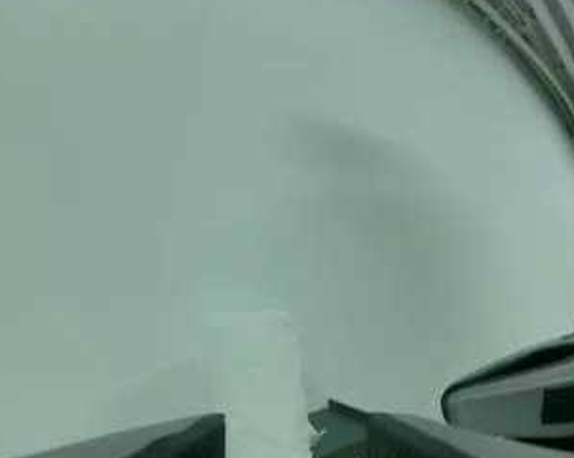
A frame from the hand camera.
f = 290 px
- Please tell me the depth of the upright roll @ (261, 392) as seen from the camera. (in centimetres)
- 15.0 cm
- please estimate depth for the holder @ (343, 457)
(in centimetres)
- 15.9 cm
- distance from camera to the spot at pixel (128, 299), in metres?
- 0.208 m
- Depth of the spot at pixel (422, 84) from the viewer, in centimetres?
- 56.1 cm
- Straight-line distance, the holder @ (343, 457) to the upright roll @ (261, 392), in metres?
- 0.085 m
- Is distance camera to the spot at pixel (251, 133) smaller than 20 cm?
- No
